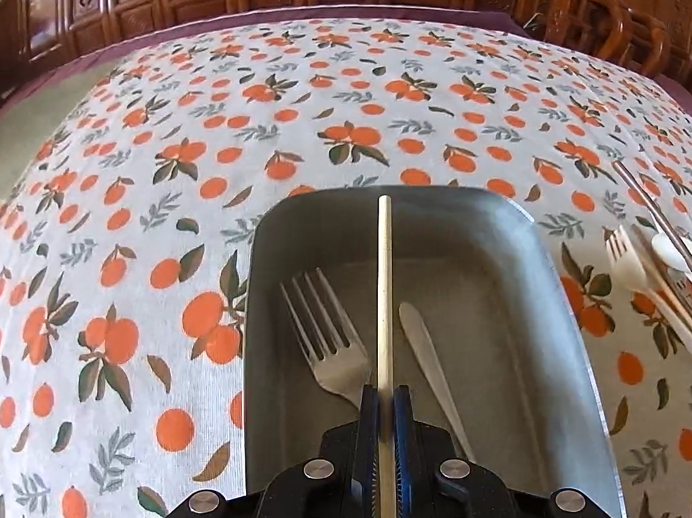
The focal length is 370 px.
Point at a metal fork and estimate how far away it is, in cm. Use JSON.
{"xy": [334, 353], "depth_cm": 16.8}
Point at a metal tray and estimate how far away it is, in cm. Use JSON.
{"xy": [472, 263], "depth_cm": 20.1}
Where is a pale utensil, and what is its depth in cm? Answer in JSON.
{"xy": [669, 255], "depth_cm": 22.5}
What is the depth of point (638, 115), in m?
0.378
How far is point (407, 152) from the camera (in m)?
0.259
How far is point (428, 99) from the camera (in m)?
0.307
